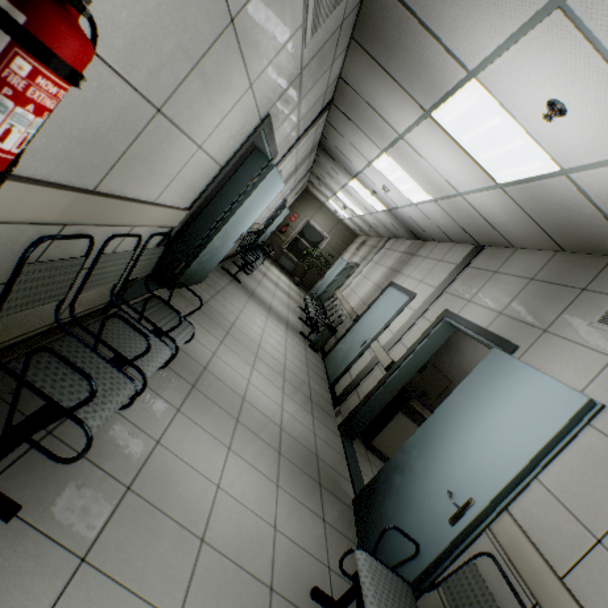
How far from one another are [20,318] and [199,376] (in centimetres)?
195

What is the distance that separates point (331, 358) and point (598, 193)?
599 cm

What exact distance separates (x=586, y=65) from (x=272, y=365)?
15.7 feet

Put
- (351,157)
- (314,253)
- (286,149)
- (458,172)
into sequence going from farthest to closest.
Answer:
(314,253), (351,157), (286,149), (458,172)

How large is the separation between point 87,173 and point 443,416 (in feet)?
11.0

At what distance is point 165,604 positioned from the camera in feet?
6.34

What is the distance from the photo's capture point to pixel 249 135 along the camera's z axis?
3.40 metres

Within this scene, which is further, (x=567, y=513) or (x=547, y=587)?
(x=567, y=513)

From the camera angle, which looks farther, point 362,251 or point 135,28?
point 362,251

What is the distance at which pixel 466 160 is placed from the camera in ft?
13.6

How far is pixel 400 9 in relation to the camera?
9.62ft

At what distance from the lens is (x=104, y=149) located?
170 centimetres

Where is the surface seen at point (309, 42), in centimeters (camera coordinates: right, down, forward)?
(4, -178, 284)

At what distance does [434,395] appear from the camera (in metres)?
6.42

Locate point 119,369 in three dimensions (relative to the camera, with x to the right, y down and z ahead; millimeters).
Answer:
(-958, 340, 2260)

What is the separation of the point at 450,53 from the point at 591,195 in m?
1.49

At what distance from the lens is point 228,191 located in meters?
5.09

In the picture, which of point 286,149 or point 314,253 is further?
point 314,253

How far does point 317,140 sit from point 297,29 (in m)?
5.65

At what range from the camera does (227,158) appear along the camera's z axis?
11.1ft

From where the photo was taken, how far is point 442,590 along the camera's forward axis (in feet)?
8.99

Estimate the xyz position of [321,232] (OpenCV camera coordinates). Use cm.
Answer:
(78, -309, 1807)

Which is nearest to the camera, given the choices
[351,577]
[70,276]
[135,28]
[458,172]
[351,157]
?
[135,28]
